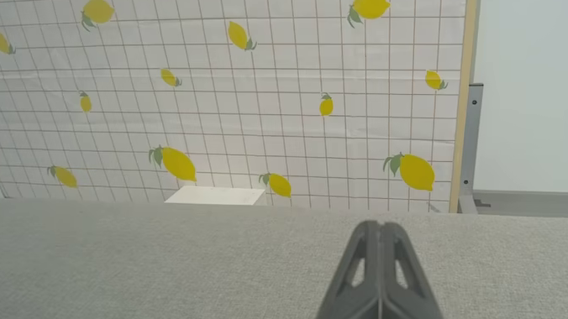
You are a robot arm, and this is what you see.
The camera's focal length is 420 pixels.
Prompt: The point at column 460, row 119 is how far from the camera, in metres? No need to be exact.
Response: 0.85 m

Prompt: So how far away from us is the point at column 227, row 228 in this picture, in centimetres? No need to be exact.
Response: 45 cm

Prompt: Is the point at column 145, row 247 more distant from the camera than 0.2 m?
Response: yes

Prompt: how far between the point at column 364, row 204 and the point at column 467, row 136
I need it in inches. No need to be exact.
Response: 12 in

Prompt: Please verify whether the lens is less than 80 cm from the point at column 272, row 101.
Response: no

